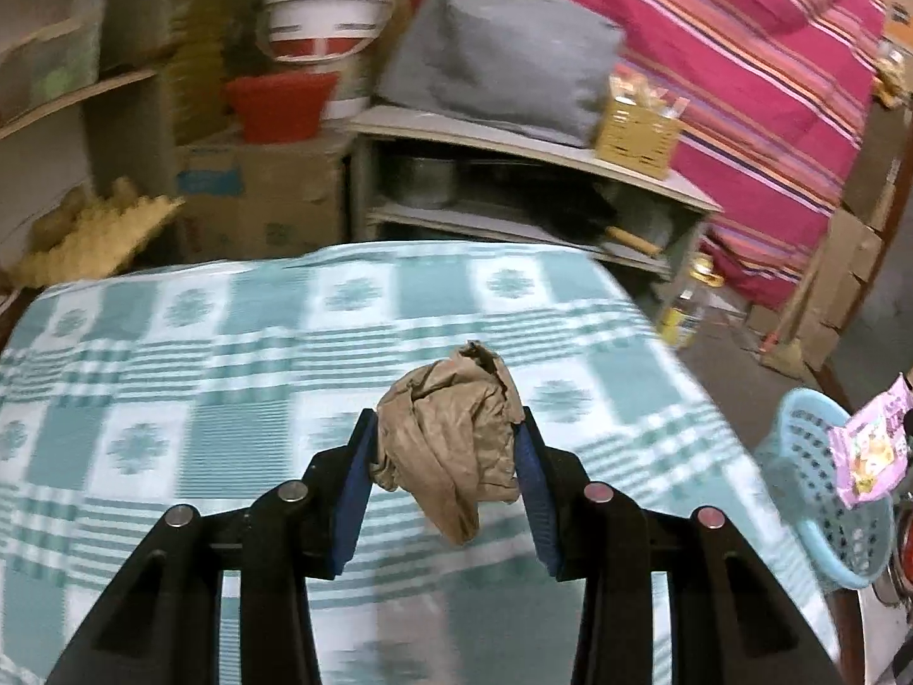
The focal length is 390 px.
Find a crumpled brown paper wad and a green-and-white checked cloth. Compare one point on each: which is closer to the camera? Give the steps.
Crumpled brown paper wad: pixel (450, 446), depth ≈ 10.1 cm
Green-and-white checked cloth: pixel (191, 364), depth ≈ 26.5 cm
Compare the depths: 10.1 < 26.5
Answer: crumpled brown paper wad
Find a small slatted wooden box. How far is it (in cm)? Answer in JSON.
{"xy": [637, 133], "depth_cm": 62.6}
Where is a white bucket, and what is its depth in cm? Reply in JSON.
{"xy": [324, 16], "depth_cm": 61.2}
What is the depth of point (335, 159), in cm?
57.7
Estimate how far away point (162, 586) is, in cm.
4.2
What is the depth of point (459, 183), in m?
0.83
